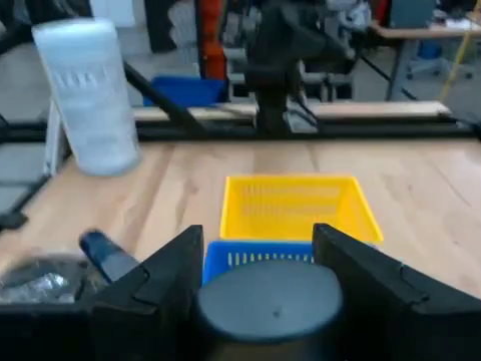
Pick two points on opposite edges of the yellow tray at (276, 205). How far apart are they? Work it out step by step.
Real size ~ 15.6 cm
Edges: (224, 206), (370, 210)
Size in pixels = sqrt((370 - 224)**2 + (210 - 206)**2) = 146 px
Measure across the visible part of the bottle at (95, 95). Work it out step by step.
Real size ~ 9.9 cm
Edges: (56, 104), (126, 88)
Size in pixels = sqrt((126 - 56)**2 + (104 - 88)**2) = 72 px
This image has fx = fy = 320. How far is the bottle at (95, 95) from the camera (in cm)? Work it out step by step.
Distance = focal length * real size / size in pixels = 320 * 9.9 / 72 = 44.0 cm
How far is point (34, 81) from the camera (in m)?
3.850
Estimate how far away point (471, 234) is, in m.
0.375
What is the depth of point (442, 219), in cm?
39.9
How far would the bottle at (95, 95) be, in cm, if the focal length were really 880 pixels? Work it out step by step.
Distance = focal length * real size / size in pixels = 880 * 9.9 / 72 = 121.0 cm
